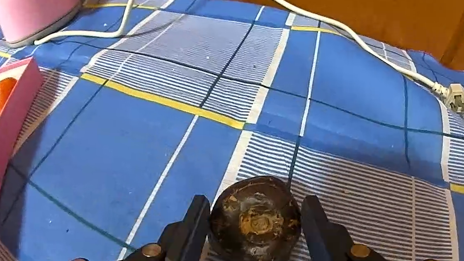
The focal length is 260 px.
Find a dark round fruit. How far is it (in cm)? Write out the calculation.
Pixel: (254, 217)
Edges: (215, 202), (297, 239)
Apparent size = sqrt((297 - 215)^2 + (239 - 202)^2) = 90 px
Actual size ≈ 4.4 cm
Depth = focal length * actual size / apparent size = 260 * 4.4 / 90 = 12.7 cm
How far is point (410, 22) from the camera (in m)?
0.292
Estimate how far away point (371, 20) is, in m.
0.312
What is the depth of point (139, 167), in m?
0.153
